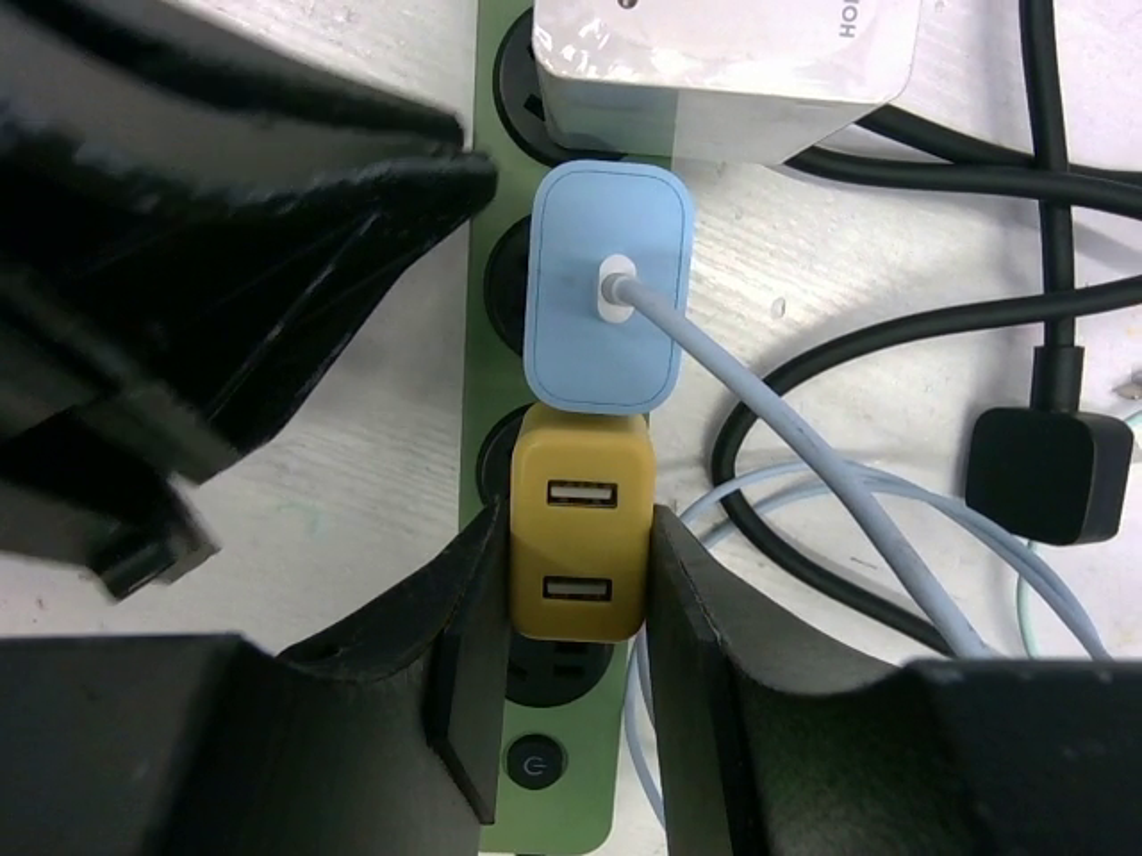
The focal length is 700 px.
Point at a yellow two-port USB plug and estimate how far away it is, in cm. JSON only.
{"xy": [579, 519], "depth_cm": 12.7}
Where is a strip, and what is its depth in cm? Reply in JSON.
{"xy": [566, 796], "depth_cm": 19.4}
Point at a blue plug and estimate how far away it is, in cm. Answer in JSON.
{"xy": [607, 284], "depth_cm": 11.7}
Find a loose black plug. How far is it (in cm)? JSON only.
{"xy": [1048, 471], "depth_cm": 18.2}
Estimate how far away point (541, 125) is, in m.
0.153
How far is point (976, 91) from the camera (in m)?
0.186
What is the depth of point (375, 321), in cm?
19.0
